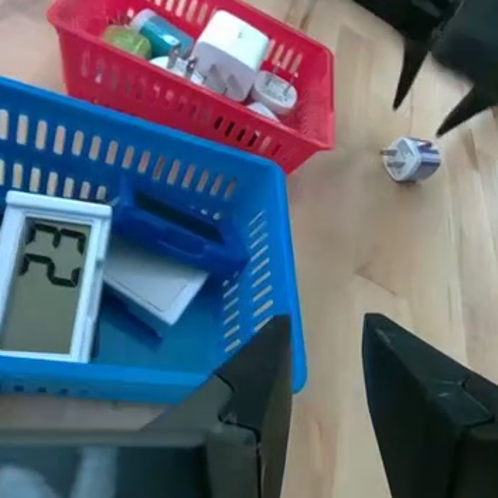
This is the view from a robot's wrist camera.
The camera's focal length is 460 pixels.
Operator: am I lined up on the blue basket at pixel 210,177 to within 2 cm
Robot: Nope.
Operator: Figure out the distance from the fingertips to the red basket at pixel 112,78. Use cm. Digits only.
Robot: 18.7
Operator: Measured only along the gripper's pointing direction, how far away from the fingertips is the blue basket at pixel 210,177 in cm? Digits only.
Robot: 12.0
